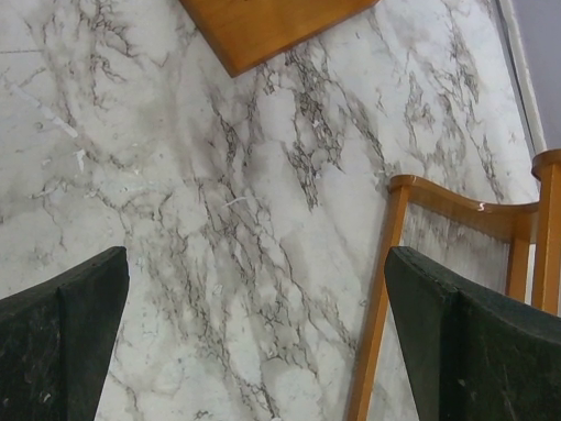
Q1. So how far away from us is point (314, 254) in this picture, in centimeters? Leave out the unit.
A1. 41.3

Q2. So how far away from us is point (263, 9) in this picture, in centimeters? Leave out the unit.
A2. 41.8

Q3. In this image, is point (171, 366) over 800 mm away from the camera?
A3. No

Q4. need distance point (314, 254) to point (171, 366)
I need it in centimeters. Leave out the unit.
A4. 16.0

